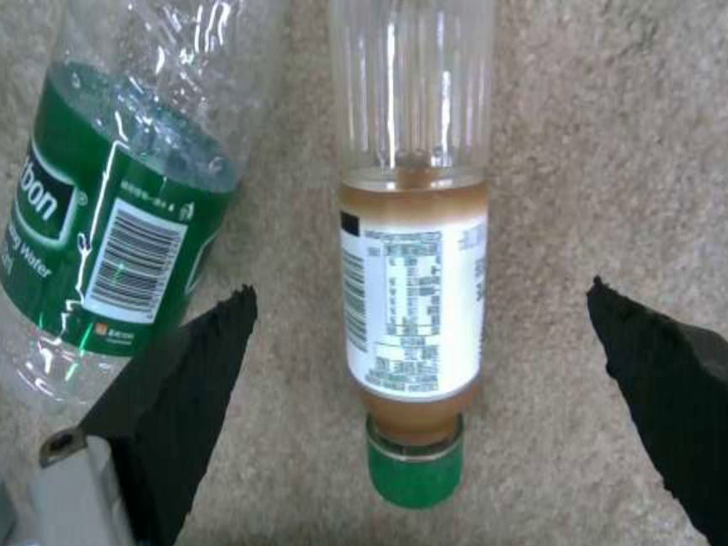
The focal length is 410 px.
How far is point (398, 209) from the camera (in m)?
0.123
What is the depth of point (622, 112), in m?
0.163
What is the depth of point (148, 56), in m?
0.125
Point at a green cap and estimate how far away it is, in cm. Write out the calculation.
Pixel: (416, 478)
Endpoints: (369, 462), (461, 462)
Apparent size = 461 - 369 = 92 px
Actual size ≈ 3.6 cm
Depth = focal length * actual size / apparent size = 410 * 3.6 / 92 = 16.0 cm
